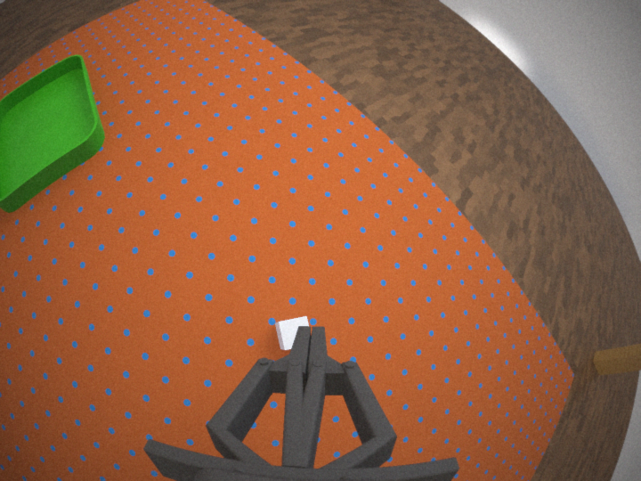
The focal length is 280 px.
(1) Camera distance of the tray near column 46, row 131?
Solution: About 0.232 meters.
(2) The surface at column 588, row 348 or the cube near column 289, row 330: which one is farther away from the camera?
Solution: The surface at column 588, row 348.
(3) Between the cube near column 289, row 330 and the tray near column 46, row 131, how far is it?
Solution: About 0.403 meters.
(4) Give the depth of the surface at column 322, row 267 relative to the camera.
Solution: About 0.286 meters.
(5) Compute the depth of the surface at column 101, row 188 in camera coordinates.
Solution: About 0.242 meters.
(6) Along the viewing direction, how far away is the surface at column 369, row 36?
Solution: About 1.662 meters.
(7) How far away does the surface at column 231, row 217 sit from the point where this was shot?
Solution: About 0.276 meters.
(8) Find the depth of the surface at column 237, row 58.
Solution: About 0.356 meters.
